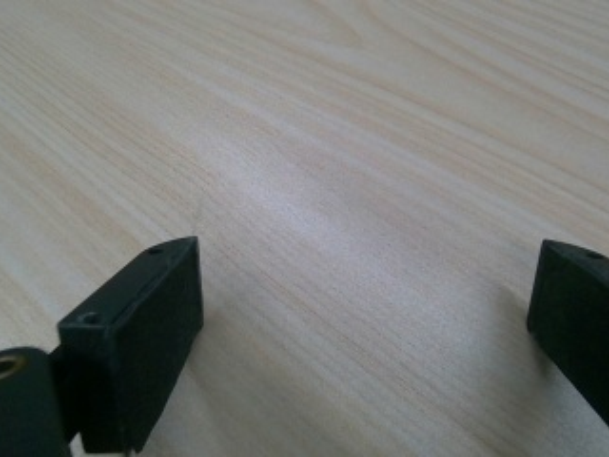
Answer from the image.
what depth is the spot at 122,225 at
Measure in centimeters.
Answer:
12 cm
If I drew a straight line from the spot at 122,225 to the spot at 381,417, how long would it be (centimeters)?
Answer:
9 cm
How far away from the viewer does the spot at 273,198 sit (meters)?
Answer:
0.12 m
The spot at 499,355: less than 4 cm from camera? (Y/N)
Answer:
N
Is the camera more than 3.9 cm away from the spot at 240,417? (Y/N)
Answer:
Y
